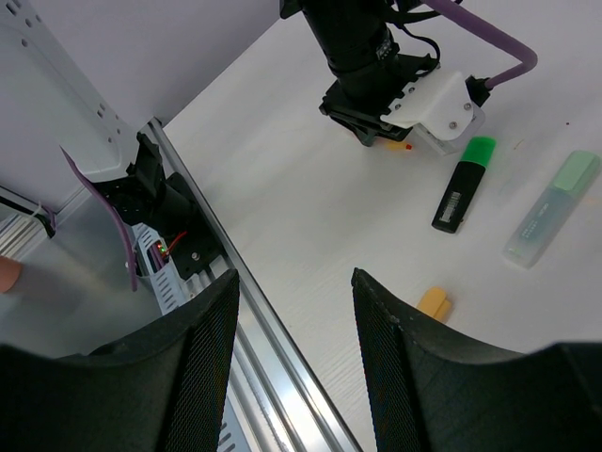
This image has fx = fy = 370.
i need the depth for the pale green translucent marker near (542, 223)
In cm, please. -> 30.9 cm
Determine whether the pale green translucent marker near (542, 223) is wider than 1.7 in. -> no
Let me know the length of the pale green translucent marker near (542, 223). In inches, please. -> 4.5 in
